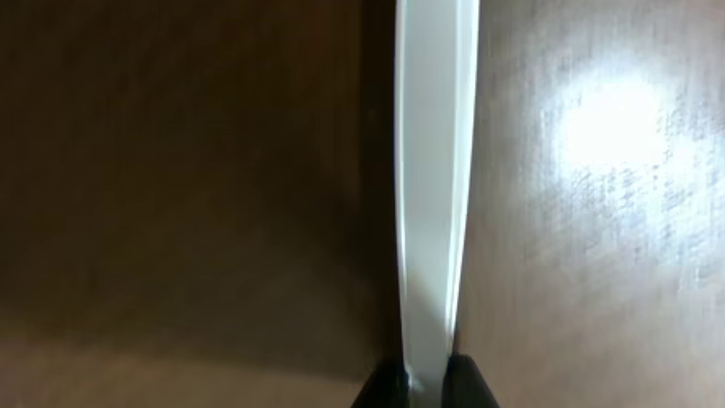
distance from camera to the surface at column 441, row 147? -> about 7.1 cm
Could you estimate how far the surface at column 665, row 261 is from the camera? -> about 8.3 cm
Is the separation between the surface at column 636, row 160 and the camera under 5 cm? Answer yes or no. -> no
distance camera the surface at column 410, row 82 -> about 6.6 cm
